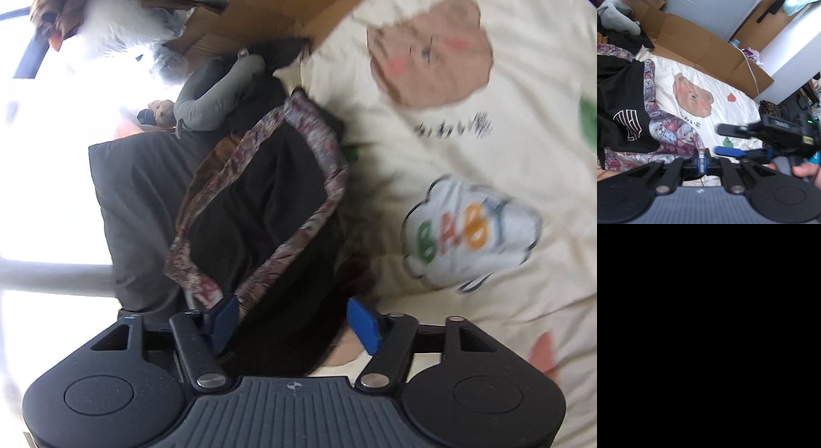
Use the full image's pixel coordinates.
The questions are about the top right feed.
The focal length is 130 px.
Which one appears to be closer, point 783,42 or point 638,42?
point 638,42

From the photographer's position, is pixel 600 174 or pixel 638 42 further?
pixel 638 42

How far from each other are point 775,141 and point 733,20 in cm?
67.2

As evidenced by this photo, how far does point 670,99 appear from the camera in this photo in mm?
465

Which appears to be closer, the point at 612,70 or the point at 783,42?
the point at 612,70

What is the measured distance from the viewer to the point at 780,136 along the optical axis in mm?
159

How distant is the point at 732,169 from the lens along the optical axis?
0.081 metres

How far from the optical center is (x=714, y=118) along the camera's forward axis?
1.781ft

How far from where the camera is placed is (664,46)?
0.670 m

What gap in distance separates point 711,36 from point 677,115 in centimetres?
47.0

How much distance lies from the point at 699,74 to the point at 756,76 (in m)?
0.334

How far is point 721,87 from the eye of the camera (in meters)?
0.699

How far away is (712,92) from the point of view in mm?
636

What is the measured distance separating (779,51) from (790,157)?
792 mm

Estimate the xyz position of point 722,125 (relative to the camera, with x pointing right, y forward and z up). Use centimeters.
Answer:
(1.9, 17.8, -1.9)

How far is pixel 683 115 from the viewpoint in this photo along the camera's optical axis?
46.0 centimetres

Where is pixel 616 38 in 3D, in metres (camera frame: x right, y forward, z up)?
(-0.360, 0.347, 0.309)
